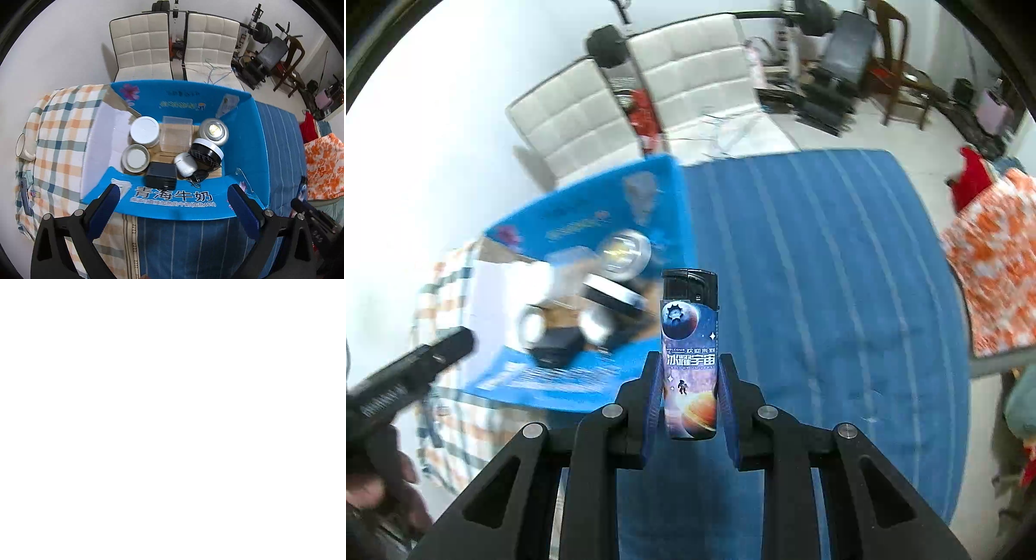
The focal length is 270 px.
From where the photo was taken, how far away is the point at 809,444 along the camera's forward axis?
2.47 inches

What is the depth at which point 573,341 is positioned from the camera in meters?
0.297

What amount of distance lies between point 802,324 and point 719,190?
233mm

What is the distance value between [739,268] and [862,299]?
0.547 ft

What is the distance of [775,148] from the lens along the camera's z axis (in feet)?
2.505

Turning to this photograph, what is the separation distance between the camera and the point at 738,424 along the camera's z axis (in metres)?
0.073

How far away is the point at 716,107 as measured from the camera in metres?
0.866

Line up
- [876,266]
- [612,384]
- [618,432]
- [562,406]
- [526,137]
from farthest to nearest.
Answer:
[526,137] > [876,266] > [612,384] > [562,406] > [618,432]

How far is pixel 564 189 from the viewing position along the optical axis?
0.999 ft

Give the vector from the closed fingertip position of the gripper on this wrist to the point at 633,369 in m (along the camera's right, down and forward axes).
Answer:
(-0.059, 0.045, 0.135)

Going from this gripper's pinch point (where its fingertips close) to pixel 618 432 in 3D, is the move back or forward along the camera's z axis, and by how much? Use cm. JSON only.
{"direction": "back", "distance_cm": 5.8}

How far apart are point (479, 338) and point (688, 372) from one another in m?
0.352

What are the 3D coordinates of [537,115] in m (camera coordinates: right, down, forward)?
(-0.580, -0.680, 0.730)

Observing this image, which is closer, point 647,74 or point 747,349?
point 747,349

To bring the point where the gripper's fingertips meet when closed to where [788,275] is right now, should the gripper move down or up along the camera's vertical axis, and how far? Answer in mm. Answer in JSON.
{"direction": "up", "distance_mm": 56}

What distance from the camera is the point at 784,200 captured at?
13.90 inches

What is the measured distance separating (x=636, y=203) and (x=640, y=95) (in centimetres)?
155.8

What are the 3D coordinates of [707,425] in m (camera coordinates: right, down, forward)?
(0.009, 0.060, 0.108)

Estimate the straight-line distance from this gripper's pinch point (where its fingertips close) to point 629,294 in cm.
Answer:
16.7

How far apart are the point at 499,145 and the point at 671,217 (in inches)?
41.36

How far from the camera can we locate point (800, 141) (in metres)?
1.284

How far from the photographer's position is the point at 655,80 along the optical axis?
0.730 metres

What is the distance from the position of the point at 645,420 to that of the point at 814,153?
459mm

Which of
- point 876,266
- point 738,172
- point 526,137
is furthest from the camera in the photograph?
point 526,137

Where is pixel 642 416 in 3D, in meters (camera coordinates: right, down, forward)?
(-0.015, 0.040, 0.077)

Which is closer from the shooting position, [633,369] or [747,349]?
[633,369]

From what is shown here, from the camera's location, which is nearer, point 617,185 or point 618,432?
point 618,432
